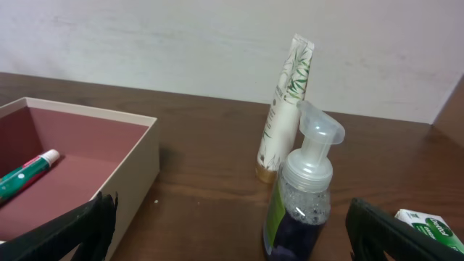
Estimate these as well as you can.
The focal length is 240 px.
Rotating the image by a full turn, which half holds the green packet @ column 429, row 223, right or left? Answer: right
Which of the two gets the larger horizontal pixel coordinate, the white leaf-printed tube or the green packet @ column 429, row 223? Answer: the green packet
